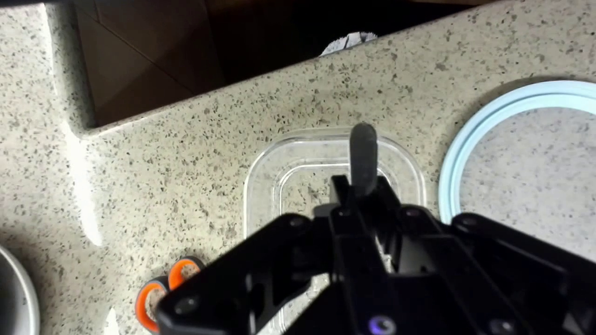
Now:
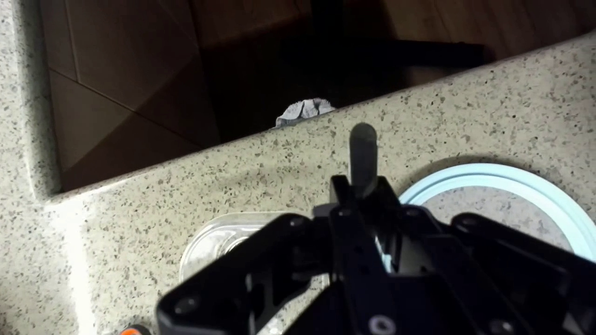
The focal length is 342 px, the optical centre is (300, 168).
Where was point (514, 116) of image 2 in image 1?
[592, 33]
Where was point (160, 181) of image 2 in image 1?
[206, 110]
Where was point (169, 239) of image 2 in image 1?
[219, 170]
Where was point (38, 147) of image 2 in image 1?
[70, 78]
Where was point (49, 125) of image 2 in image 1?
[79, 56]
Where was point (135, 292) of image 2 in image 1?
[185, 225]
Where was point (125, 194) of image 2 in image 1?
[168, 125]
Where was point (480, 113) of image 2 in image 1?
[556, 31]
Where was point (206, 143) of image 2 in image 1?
hidden
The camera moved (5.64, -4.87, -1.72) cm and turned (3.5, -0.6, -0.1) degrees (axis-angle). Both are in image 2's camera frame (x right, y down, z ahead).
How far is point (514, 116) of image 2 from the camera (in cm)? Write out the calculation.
In image 1: (592, 33)
Lens distortion: small
Corrected for the turn = (592, 33) rotated by (-3.5, 0.6, 0.1) degrees = (592, 56)
Shift in x = 592 - 514 = 78 px
Pixels from centre = 592 - 300 = 292 px
Depth = (focal length × move right - pixels from centre × move ahead) / shift = (342 × 5.64 - 292 × (-1.72)) / 78 = (1928.88 - (-502.24)) / 78 = 2431.12 / 78 = 31.2 cm
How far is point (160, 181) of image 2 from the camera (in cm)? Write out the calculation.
In image 1: (206, 110)
Lens distortion: small
Corrected for the turn = (206, 110) rotated by (-3.5, 0.6, 0.1) degrees = (211, 131)
Shift in x = 211 - 160 = 51 px
Pixels from centre = 211 - 300 = -89 px
Depth = (focal length × move right - pixels from centre × move ahead) / shift = (342 × 5.64 - (-89) × (-1.72)) / 51 = (1928.88 - 153.08) / 51 = 1775.8 / 51 = 34.8 cm
